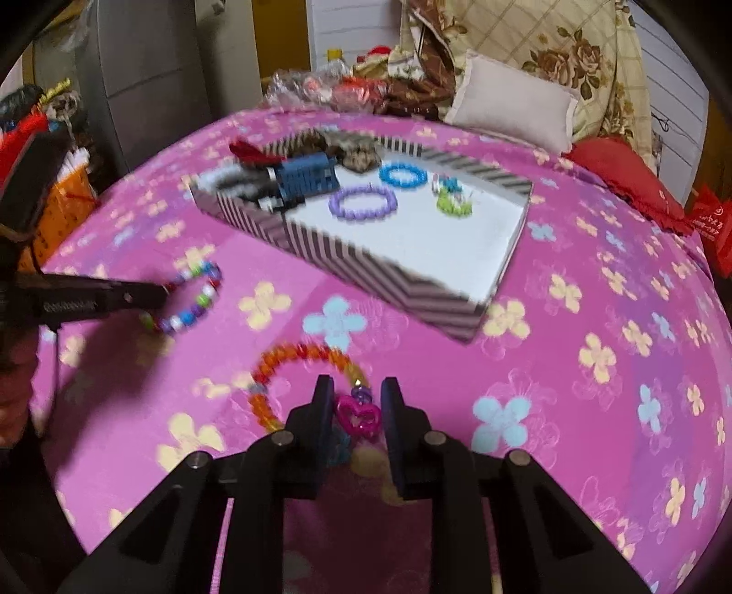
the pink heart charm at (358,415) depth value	12.6 centimeters
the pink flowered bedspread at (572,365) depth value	14.3 centimeters
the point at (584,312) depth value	17.1 centimeters
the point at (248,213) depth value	21.7 centimeters
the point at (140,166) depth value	87.5 centimeters
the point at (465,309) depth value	14.2 centimeters
